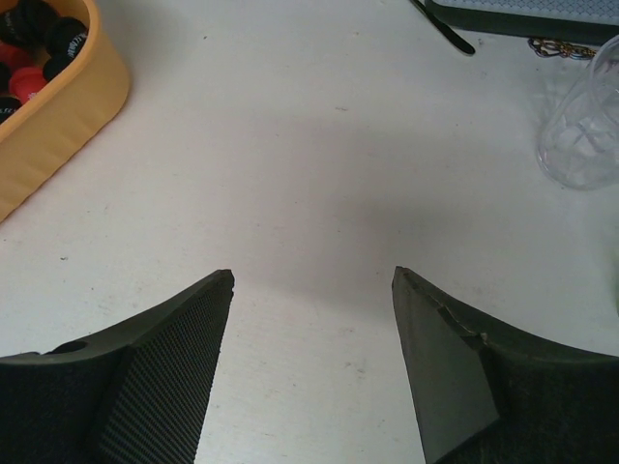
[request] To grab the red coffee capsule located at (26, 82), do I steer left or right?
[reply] left
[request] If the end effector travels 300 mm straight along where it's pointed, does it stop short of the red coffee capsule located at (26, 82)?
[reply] no
